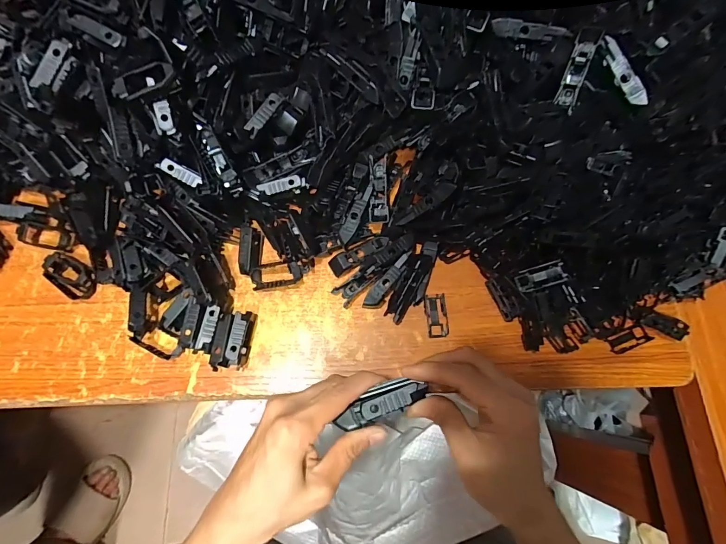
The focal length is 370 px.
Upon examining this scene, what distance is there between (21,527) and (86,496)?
165 millimetres

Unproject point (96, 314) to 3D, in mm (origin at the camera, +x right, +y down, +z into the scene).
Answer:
(-251, 40, 345)

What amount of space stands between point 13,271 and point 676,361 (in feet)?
2.069

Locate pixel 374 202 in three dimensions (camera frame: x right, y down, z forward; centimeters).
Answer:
(1.2, -6.9, 36.4)

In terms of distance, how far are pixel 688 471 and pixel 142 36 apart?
2.049 feet

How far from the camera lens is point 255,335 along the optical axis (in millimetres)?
342

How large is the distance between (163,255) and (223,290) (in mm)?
61

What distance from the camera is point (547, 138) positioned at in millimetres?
329

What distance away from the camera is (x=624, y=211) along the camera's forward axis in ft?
1.012

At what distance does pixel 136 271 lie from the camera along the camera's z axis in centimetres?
33.2

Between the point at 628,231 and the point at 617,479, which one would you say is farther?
the point at 617,479

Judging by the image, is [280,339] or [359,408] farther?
[280,339]

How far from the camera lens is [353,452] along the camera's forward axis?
0.777ft

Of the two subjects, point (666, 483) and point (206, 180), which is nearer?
point (206, 180)

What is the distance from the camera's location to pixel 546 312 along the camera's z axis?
0.326m

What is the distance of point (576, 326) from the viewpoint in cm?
34.4

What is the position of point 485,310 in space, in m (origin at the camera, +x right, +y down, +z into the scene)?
(0.117, 0.037, 0.353)

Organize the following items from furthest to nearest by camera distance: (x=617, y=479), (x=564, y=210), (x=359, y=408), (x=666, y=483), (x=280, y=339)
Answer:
(x=617, y=479) → (x=666, y=483) → (x=280, y=339) → (x=564, y=210) → (x=359, y=408)

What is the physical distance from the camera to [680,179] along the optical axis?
321 mm

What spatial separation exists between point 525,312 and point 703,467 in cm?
21.6

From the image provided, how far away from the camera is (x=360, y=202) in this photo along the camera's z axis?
0.345 m

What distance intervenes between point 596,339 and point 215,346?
346 millimetres

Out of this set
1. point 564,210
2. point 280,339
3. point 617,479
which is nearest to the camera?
point 564,210
